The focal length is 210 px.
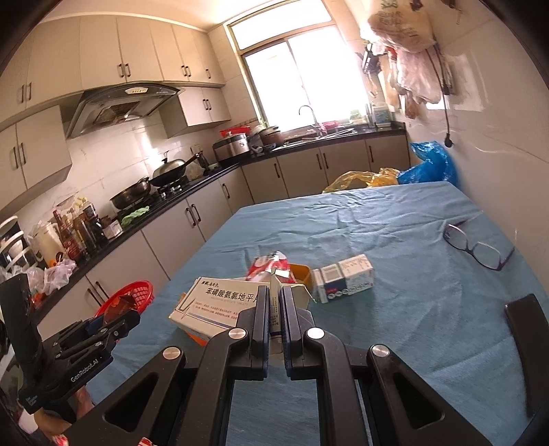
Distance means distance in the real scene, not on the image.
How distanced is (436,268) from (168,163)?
1.659 m

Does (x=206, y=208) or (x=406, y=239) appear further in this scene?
(x=206, y=208)

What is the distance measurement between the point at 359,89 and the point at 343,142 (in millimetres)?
798

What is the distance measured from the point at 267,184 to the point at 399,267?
5.429 ft

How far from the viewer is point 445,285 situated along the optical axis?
203 mm

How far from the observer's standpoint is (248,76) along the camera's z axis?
184.3 centimetres

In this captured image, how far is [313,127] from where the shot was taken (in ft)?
5.855

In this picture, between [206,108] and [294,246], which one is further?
[206,108]

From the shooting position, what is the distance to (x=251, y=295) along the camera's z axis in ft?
0.471

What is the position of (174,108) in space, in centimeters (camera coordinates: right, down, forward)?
(-86.4, -114.3, 148.2)

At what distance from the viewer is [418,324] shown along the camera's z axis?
7.09 inches

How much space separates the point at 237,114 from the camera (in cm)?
206.7

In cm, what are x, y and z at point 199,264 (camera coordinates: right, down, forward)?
(-16.2, 6.2, 45.3)

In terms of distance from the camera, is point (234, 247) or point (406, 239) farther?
point (234, 247)

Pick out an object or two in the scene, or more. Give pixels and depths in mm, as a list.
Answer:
- basket (127, 298): 184 mm

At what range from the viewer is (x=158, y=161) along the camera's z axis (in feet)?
5.279

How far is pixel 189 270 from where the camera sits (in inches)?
17.32

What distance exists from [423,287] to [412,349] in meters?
0.096
